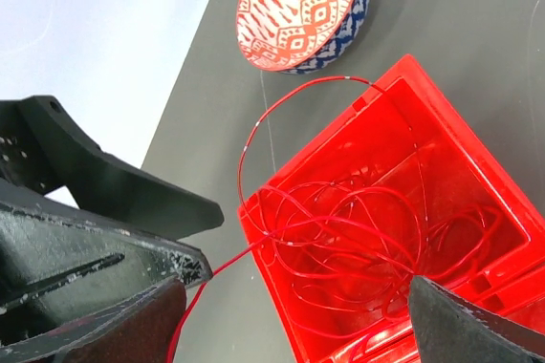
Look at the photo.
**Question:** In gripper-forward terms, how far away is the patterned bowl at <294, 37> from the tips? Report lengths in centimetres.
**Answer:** 25.7

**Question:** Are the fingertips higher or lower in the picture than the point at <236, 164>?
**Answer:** lower

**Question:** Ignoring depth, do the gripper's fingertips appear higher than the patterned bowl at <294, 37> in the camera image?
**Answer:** no

